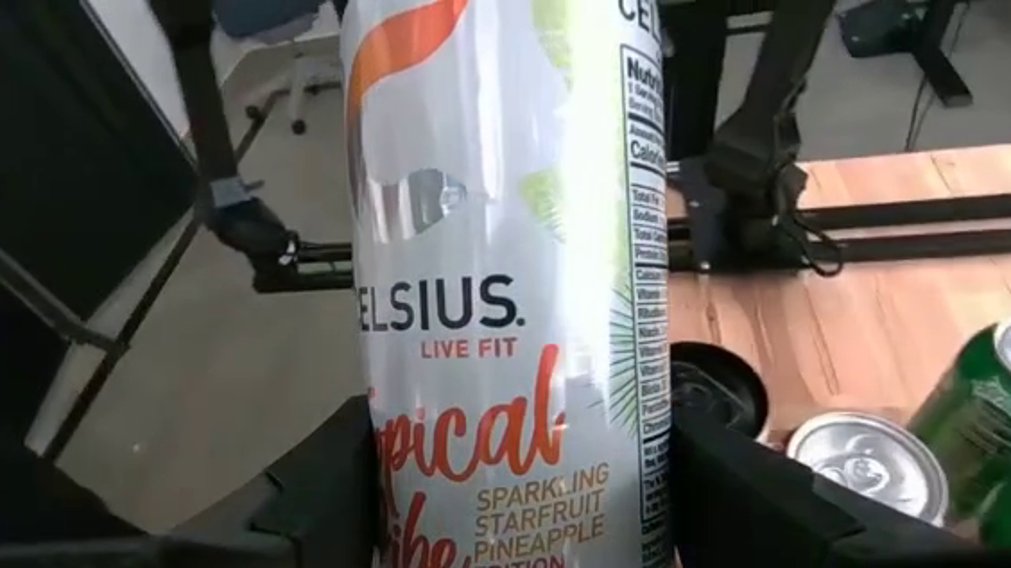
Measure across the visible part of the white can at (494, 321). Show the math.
True size ≈ 4.6 cm
Endpoints: (360, 326), (665, 316)
Size in the image = √((665 − 360)² + (326 − 316)²) = 305 px
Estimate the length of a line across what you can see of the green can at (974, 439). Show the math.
True size ≈ 8.4 cm
Endpoints: (974, 337), (974, 515)
Size in the image = 515 − 337 = 178 px
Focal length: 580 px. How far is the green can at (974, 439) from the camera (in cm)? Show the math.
Depth = focal length × true size ÷ size in the image = 580 × 8.4 ÷ 178 = 27.4 cm
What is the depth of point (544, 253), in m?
0.078
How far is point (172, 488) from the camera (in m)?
1.642
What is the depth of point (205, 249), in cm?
236.1
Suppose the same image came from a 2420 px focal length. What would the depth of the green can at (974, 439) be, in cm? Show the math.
Depth = focal length × true size ÷ size in the image = 2420 × 8.4 ÷ 178 = 114.2 cm
